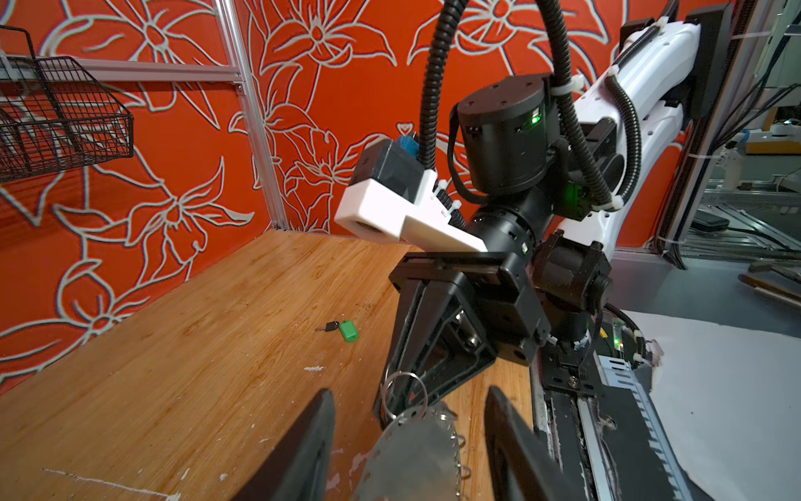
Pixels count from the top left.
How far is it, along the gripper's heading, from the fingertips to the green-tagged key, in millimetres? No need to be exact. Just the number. 291
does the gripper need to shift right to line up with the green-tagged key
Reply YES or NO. NO.
